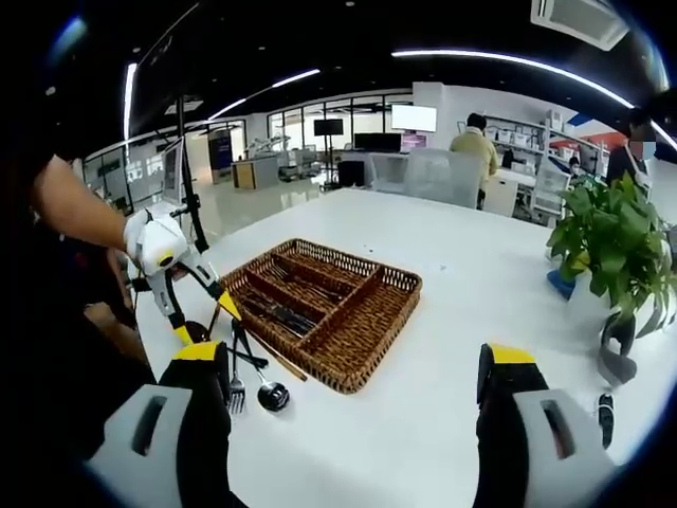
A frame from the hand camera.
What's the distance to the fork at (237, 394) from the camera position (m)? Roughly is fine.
0.24 m.
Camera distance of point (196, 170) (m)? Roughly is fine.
5.26 m.
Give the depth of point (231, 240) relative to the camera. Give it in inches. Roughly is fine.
28 in.
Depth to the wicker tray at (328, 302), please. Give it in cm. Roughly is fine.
42 cm.
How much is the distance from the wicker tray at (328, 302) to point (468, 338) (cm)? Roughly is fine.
28 cm.
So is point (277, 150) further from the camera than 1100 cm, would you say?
No.
